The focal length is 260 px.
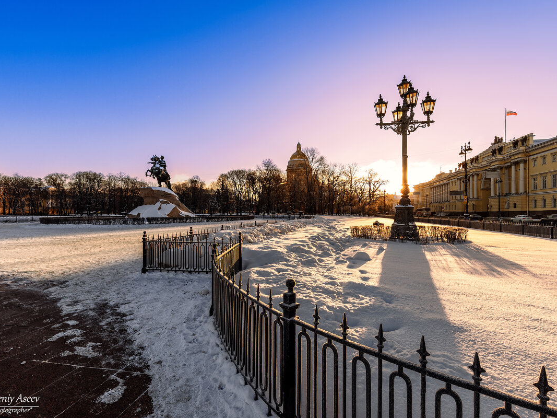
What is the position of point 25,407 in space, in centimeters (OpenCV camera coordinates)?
(-296, 234, 318)

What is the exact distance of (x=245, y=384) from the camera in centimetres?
338

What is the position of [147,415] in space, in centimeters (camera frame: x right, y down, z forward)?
(-146, 231, 296)

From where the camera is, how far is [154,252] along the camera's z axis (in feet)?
31.3

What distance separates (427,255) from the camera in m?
10.8

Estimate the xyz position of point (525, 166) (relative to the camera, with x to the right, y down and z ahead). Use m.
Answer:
(48.27, -8.27, 48.08)

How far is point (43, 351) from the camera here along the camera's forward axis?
14.0ft

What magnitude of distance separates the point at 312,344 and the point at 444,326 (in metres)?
2.31

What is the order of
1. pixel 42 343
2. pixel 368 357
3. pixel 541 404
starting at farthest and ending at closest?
1. pixel 42 343
2. pixel 368 357
3. pixel 541 404

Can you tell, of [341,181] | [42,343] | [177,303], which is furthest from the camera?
[341,181]

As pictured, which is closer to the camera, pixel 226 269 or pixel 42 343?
pixel 42 343

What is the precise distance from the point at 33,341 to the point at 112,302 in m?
1.89

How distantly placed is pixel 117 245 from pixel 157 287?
1024cm

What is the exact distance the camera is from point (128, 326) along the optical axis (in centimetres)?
512

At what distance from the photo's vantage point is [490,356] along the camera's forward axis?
3476 mm

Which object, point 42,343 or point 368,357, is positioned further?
point 42,343

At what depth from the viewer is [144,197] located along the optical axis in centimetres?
3941

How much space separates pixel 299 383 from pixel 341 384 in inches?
51.8

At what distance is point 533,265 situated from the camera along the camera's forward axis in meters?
8.47

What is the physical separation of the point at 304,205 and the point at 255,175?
17.6m

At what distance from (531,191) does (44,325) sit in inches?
2607

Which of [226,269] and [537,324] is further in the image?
[226,269]

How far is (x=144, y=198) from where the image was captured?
39.6 metres
